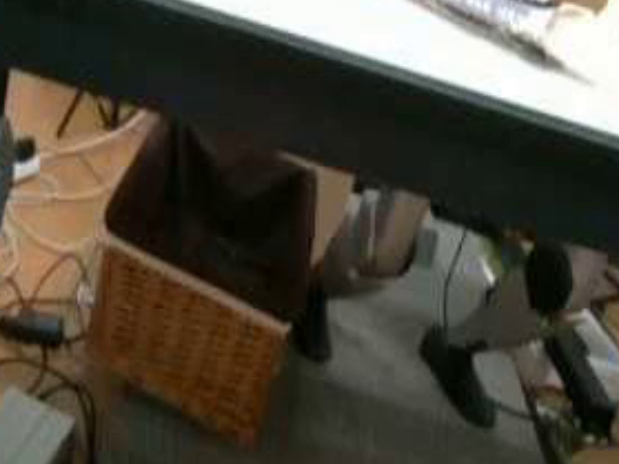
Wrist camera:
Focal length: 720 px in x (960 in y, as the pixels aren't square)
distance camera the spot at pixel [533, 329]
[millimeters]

Around 1301 millimeters.

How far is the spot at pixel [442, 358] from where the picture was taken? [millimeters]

Depth: 1482 millimeters.

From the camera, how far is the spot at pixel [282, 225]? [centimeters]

Around 145.3 centimeters.

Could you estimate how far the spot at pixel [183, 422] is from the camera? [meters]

Close to 1.175 meters.

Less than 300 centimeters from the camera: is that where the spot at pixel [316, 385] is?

Yes

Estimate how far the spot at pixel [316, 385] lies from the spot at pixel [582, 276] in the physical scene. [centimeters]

Roughly 47.9 centimeters in a straight line.

